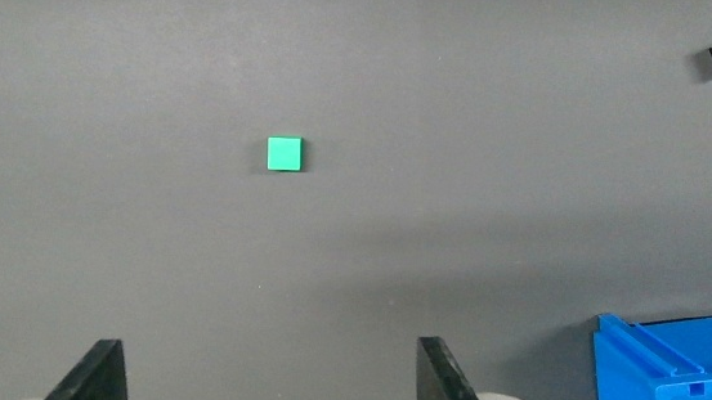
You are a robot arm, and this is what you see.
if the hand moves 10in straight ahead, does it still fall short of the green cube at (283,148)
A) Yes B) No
A) Yes
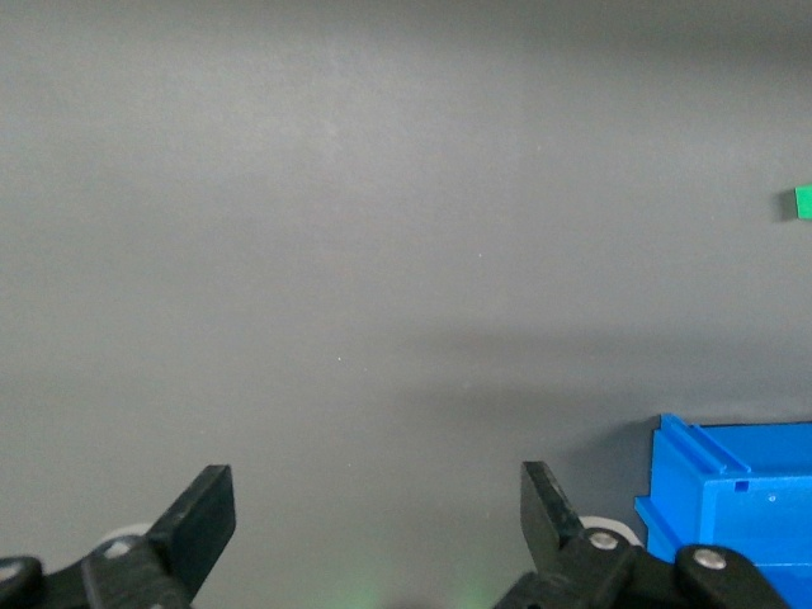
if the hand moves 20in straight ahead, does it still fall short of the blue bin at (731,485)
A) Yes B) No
B) No
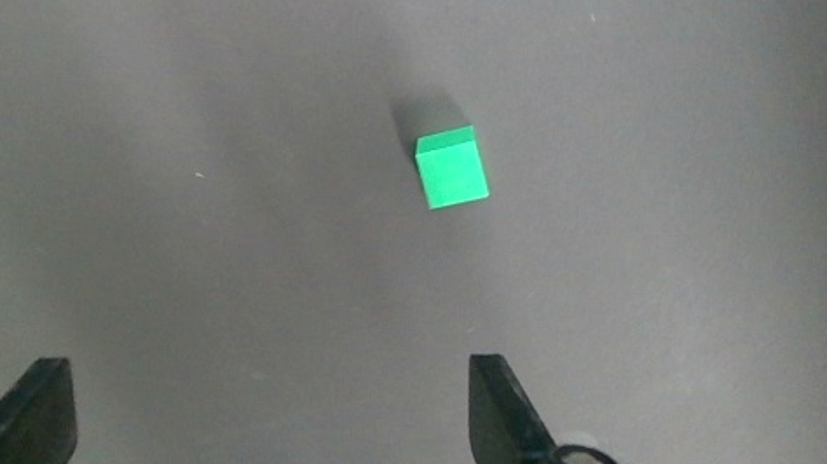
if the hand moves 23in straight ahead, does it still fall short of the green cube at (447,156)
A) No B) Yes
A) No
